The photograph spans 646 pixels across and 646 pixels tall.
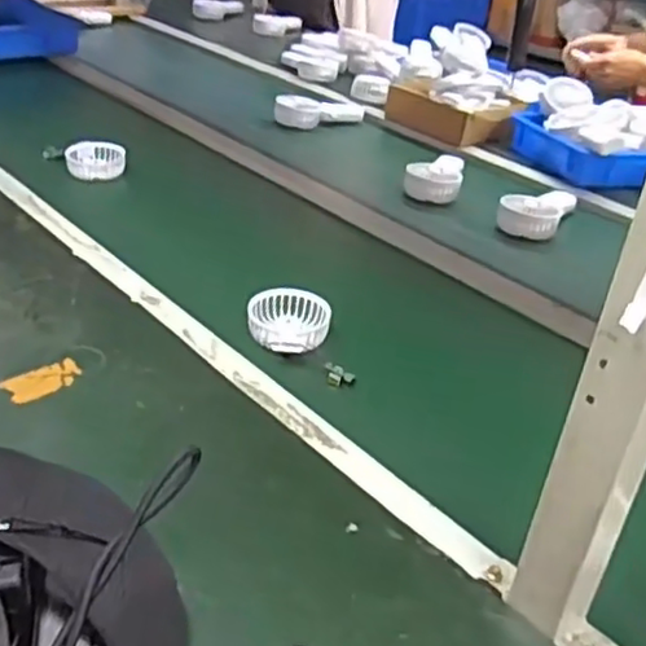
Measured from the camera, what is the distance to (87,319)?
80.9cm

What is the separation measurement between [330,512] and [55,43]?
56.24 inches

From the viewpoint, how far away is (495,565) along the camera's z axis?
1.917 feet

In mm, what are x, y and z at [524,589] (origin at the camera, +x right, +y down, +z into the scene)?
(134, 177, 532)

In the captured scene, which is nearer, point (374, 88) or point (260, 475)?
point (260, 475)

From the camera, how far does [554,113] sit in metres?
1.41

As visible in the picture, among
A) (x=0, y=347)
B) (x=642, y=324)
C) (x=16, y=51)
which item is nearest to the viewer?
(x=642, y=324)

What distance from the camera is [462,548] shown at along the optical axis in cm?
59.6

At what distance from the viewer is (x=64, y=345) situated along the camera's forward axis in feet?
2.51

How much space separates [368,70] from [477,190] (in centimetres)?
60.9

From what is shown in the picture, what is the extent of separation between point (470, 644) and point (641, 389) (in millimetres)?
210

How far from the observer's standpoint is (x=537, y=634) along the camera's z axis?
53.4cm

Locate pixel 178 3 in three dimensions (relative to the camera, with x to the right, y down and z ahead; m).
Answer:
(-0.487, -1.073, 2.624)

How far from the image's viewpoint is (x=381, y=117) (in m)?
1.55

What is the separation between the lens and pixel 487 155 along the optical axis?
140.1 centimetres

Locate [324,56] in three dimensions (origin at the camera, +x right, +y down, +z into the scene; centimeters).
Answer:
(0.2, -58.6, 173.4)

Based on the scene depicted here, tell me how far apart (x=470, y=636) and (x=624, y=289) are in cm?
25.5

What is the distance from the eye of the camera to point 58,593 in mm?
468

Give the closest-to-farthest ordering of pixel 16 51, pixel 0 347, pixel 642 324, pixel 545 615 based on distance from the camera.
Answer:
pixel 642 324, pixel 545 615, pixel 0 347, pixel 16 51

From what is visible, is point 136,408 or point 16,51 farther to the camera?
point 16,51

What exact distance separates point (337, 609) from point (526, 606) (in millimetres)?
126

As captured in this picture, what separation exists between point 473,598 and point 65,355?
0.44m

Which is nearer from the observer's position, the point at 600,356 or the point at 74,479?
the point at 600,356
